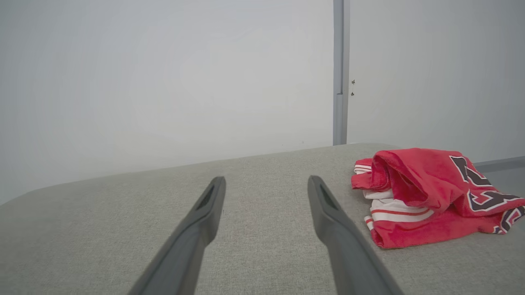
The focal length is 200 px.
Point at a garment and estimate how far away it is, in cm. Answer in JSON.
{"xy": [422, 192], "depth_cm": 22.1}
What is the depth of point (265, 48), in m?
0.578
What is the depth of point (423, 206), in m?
0.233
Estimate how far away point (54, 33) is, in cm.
52.5
